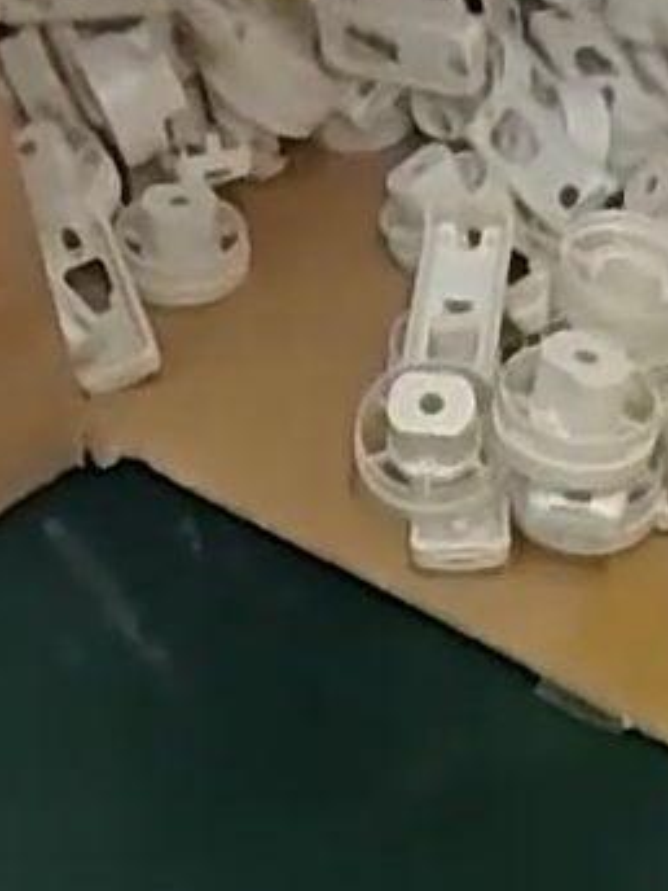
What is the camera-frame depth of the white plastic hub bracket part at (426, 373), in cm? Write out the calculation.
Edges: (441, 221), (420, 521)
Physical size parallel to the image plane ≈ 8.0 cm
Size in pixels = sqrt((441 - 420)^2 + (521 - 221)^2) = 301 px
Focal length ≈ 1630 px
Distance from the camera = focal length * physical size / size in pixels = 1630 * 8.0 / 301 = 43.3 cm
